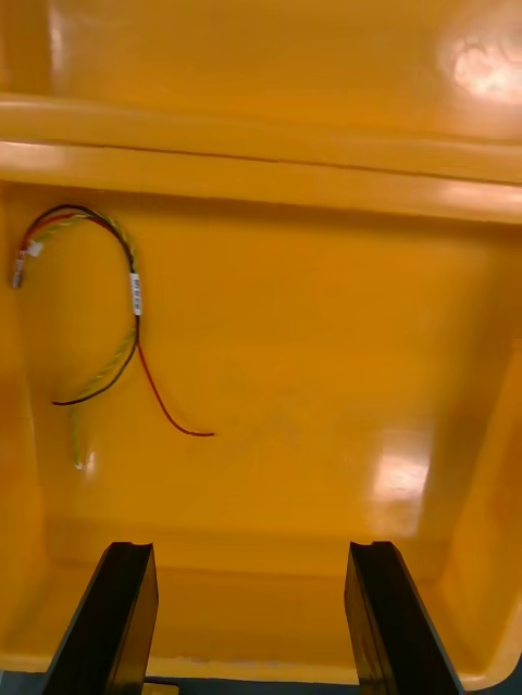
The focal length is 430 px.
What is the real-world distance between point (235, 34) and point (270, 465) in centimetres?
24.7

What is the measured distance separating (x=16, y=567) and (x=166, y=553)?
10.0 cm

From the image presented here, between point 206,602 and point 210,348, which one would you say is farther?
point 206,602

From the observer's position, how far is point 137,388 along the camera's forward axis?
26.8 cm

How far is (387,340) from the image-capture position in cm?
26.2

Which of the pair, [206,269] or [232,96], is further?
[206,269]

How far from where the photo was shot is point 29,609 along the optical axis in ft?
0.929

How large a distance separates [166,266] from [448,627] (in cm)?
31.3

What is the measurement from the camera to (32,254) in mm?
235

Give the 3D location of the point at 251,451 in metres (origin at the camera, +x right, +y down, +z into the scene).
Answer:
(0.000, 0.070, 0.287)

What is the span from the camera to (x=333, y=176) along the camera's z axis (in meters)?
0.168

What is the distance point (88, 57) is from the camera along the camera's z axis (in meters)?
0.205

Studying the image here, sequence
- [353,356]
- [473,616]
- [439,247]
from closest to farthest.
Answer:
[439,247], [353,356], [473,616]

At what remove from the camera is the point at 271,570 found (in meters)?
0.326

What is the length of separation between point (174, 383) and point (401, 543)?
21.0 cm

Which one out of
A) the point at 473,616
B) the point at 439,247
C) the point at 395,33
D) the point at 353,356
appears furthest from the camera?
the point at 473,616

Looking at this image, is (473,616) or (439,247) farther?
(473,616)

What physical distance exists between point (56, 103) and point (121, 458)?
0.211 meters

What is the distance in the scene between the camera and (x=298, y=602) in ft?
1.025

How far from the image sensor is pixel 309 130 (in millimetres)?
162

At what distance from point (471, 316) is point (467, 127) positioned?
0.344 feet

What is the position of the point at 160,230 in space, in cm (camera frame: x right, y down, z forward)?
(-5.0, -6.4, 23.5)

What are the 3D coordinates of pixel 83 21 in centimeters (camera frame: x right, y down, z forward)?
(-7.9, -15.4, 20.0)
